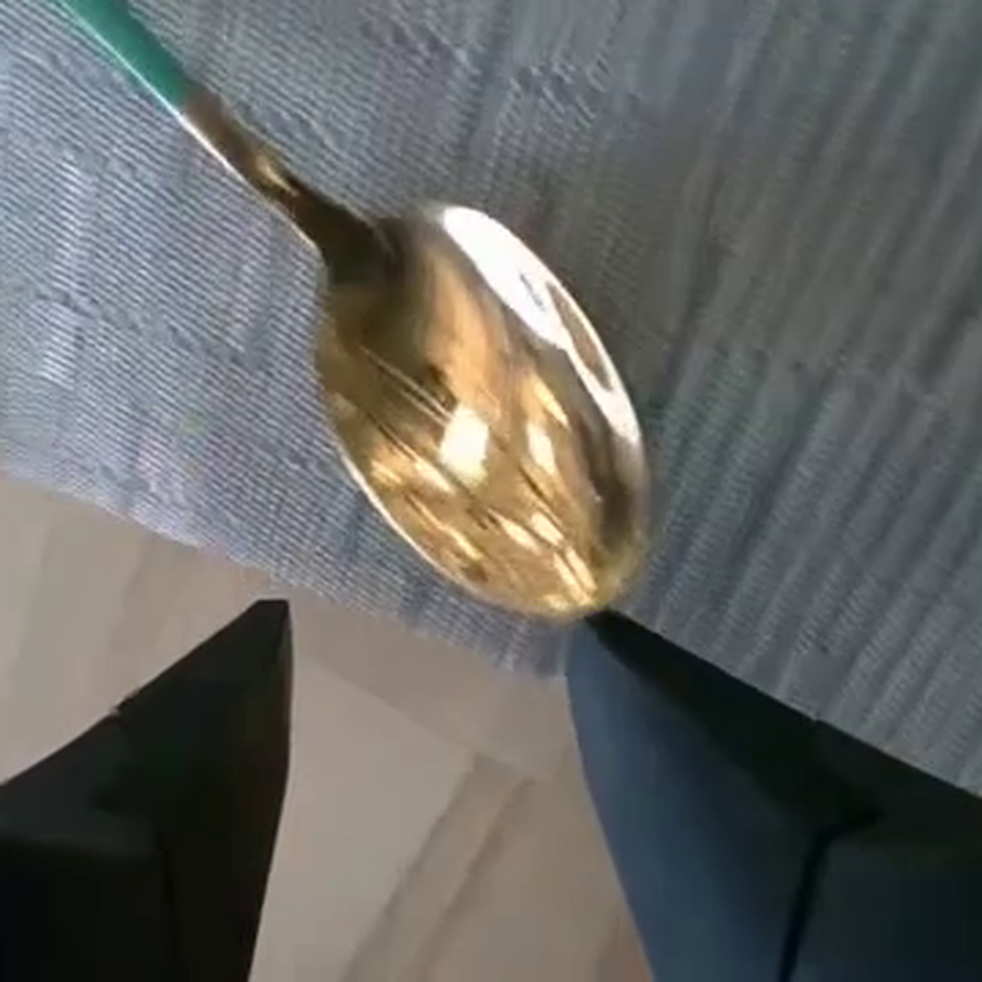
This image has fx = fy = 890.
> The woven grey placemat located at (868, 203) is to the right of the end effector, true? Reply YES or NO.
YES
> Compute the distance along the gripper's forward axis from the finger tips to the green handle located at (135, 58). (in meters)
0.031 meters
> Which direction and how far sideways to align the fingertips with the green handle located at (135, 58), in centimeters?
4.0 centimeters left
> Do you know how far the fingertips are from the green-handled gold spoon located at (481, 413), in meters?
0.030 meters
